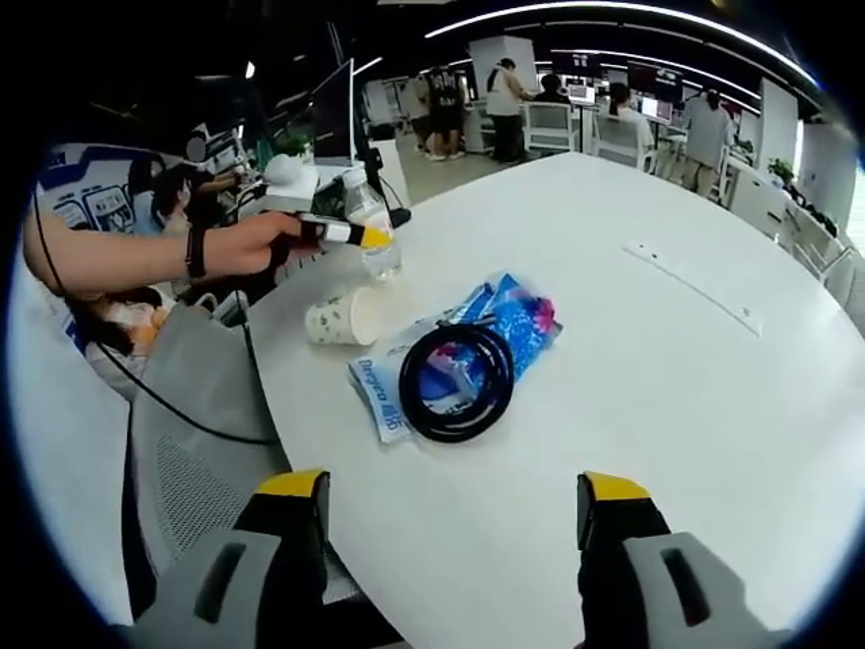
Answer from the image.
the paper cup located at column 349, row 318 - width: 5.6 centimetres
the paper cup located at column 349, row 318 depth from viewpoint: 31.0 centimetres
